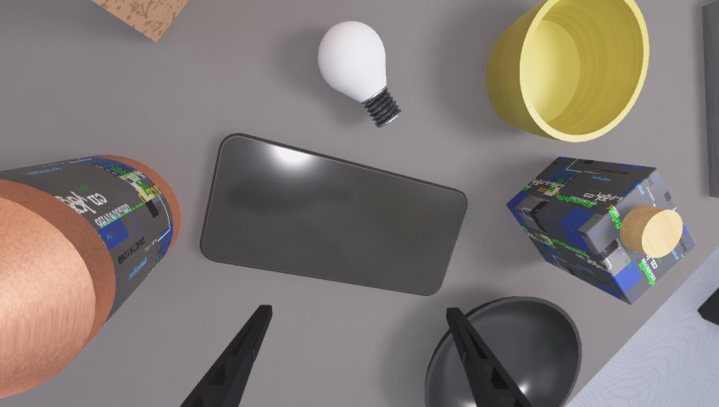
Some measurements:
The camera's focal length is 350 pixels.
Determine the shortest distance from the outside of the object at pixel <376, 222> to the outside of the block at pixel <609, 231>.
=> 3.4 centimeters
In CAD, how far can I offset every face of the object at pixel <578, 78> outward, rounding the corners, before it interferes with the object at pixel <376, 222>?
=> 5.2 centimeters
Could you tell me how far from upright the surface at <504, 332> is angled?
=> 90 deg
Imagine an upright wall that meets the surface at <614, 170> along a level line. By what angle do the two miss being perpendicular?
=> 90 deg
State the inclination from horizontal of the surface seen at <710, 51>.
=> 90 deg
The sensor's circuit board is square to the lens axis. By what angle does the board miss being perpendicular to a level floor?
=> 72 deg
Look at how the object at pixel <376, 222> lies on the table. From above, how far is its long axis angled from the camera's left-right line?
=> 16 deg
